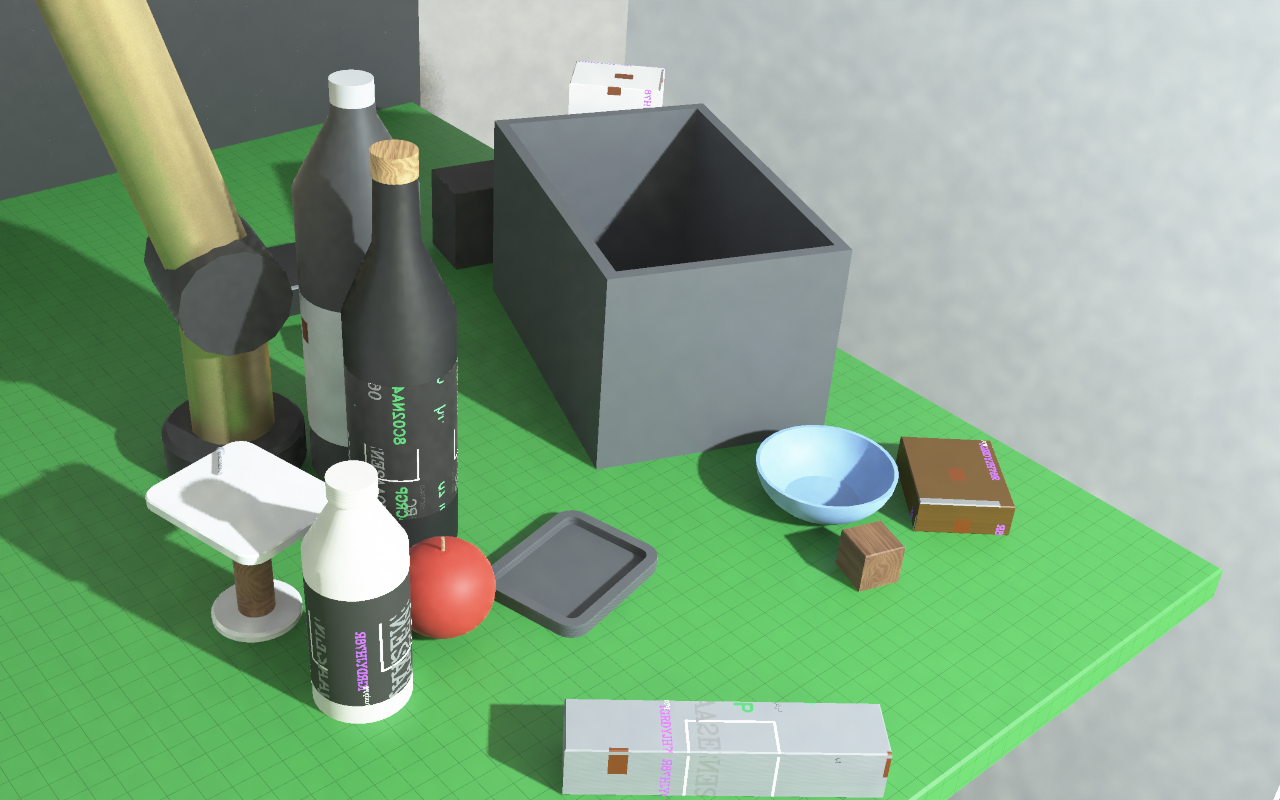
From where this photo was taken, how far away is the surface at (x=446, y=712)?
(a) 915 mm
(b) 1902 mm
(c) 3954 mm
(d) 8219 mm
a
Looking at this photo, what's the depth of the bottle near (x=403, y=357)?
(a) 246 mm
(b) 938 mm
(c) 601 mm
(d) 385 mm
b
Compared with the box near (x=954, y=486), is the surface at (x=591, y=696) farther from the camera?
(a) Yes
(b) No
b
